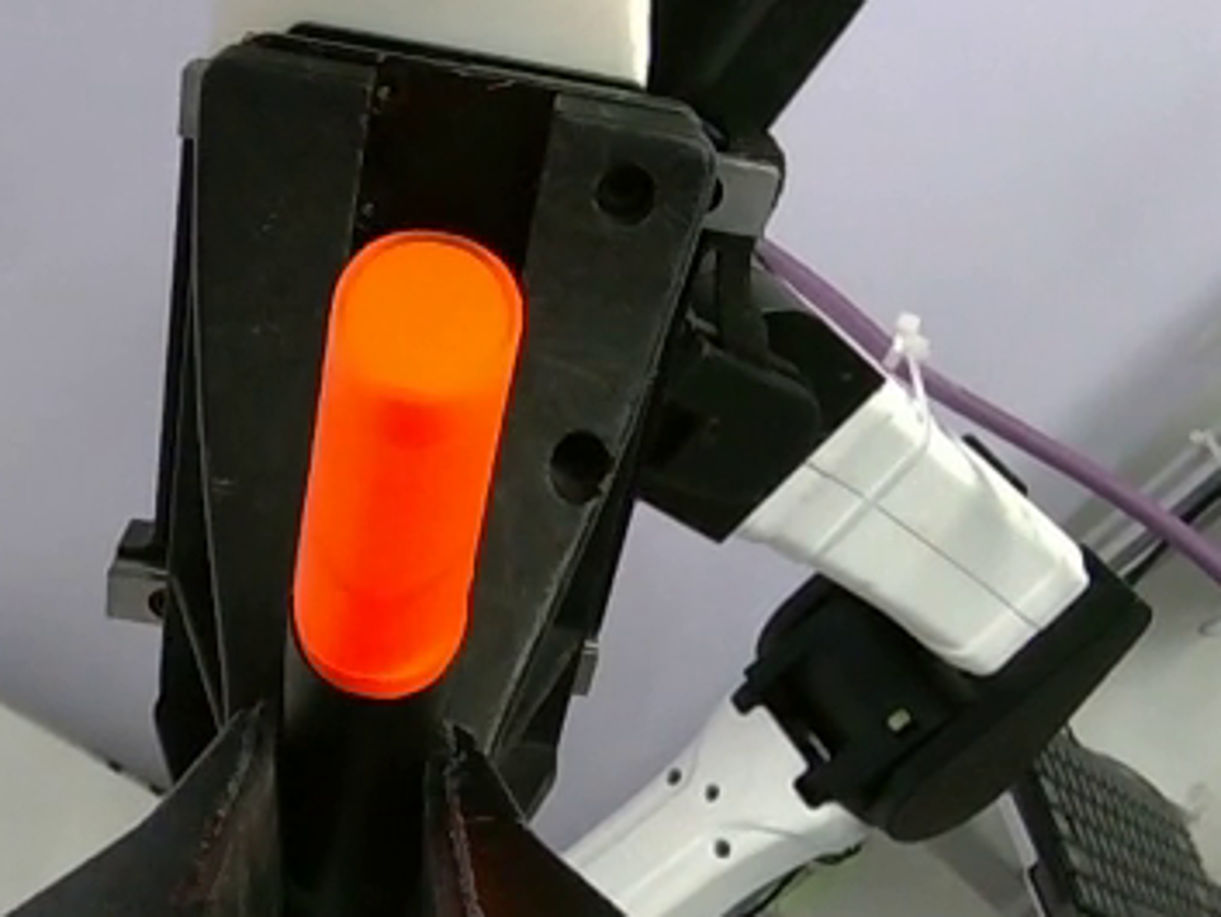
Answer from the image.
teleop here, will the orange cap fit between the pads at 30 millimeters open? Answer: Yep
The length of the orange cap is what? Answer: 41 millimeters
How far off is the orange cap from whoever took this picture? Answer: 112 millimeters
